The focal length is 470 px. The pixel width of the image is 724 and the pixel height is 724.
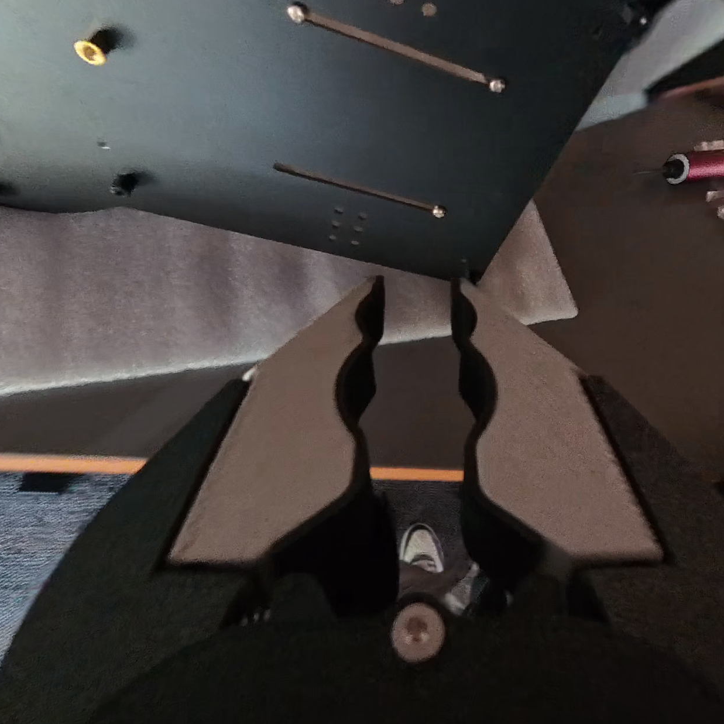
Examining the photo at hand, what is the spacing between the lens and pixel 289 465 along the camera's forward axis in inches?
3.13

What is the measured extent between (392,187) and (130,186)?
0.336 ft

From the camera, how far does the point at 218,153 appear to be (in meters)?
0.182

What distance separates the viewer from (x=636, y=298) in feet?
0.802

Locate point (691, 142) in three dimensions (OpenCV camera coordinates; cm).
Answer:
(23.9, -16.0, 30.2)

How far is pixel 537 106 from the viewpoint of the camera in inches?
6.00

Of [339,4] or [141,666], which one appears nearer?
[141,666]

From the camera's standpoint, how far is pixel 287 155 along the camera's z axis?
18.0cm

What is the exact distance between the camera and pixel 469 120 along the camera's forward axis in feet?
0.522

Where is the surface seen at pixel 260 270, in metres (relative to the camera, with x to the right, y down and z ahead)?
(-0.043, -0.042, 0.215)

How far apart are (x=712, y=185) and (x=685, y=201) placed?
0.112ft

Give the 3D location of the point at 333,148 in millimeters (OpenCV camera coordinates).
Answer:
(-10, -81, 175)

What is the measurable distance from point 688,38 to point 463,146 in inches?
4.48

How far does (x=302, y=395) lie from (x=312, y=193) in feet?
0.412

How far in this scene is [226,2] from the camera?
13.9 cm

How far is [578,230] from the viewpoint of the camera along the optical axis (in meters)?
0.255

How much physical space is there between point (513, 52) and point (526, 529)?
0.480ft

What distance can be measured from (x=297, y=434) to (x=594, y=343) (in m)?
0.196

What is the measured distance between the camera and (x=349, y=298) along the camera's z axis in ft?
0.395
